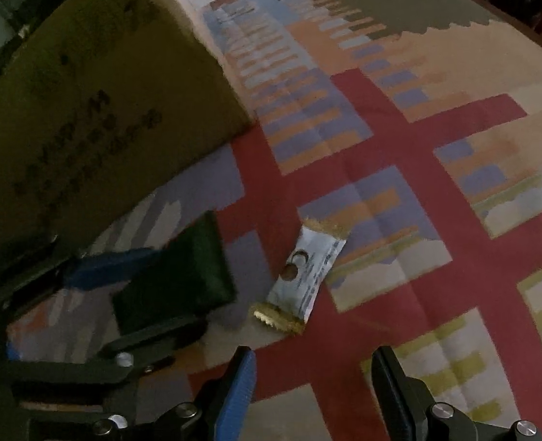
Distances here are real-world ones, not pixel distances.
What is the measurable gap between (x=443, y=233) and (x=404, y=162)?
0.156ft

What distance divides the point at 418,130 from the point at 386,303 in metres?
0.11

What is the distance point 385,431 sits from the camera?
0.324ft

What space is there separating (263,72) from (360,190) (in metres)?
0.15

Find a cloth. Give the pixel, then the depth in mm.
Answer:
(455, 181), 138 mm

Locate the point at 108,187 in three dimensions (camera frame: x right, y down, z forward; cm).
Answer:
(-11.9, -2.8, 19.6)

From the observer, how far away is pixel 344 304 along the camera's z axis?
13.2 centimetres

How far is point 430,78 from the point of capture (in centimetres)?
17.6

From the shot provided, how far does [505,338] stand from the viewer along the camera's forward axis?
3.74 inches

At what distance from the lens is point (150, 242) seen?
19.9 centimetres

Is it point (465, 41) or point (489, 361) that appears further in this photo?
point (465, 41)

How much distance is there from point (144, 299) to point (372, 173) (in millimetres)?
141

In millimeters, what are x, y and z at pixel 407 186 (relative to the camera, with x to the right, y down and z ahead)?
(71, -20, 146)

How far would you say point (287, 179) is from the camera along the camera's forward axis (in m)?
0.18

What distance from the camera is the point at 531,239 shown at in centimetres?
10.8

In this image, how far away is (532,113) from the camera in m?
0.14

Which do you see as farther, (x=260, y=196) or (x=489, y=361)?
(x=260, y=196)

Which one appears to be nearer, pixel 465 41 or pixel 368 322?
pixel 368 322
